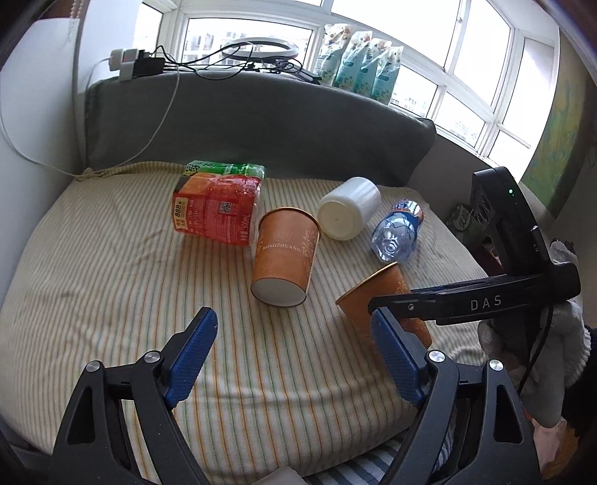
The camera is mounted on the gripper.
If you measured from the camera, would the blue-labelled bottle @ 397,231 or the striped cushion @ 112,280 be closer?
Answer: The striped cushion, I think.
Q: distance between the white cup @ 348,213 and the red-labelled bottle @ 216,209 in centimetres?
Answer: About 16.3 cm, straight-line.
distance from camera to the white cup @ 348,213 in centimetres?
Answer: Looks like 28.9 cm.
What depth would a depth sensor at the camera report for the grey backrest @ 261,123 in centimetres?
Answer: Depth: 40.1 cm.
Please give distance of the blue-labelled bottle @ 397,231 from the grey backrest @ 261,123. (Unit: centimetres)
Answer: About 32.2 cm, straight-line.
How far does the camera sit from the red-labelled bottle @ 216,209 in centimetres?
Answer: It's about 22.3 cm away.
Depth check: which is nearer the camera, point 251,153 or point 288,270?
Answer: Point 288,270.
